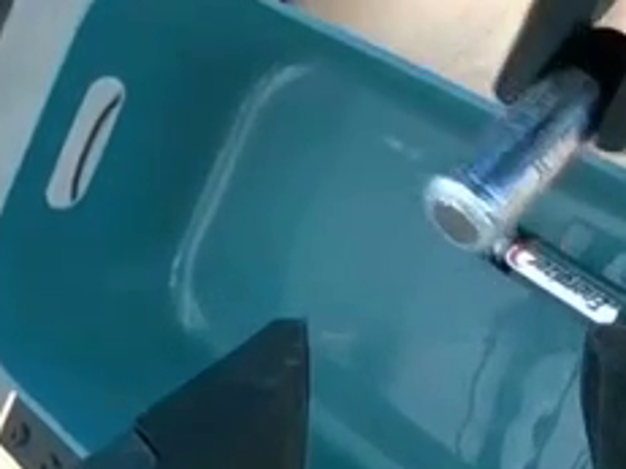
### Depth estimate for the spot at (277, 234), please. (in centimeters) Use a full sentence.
The camera sees the spot at (277, 234) at a depth of 32 centimeters.

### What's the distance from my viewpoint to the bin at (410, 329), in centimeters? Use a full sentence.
The distance between the lens and the bin at (410, 329) is 29 centimeters.

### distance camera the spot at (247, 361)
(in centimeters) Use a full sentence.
In this image, the depth of the spot at (247, 361) is roughly 9 centimeters.

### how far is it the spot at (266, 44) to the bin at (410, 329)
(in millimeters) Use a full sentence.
In the real scene, the spot at (266, 44) and the bin at (410, 329) are separated by 112 millimeters, point to point.

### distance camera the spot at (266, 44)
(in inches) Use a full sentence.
In camera coordinates, the spot at (266, 44) has a depth of 12 inches.

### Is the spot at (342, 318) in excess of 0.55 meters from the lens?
no

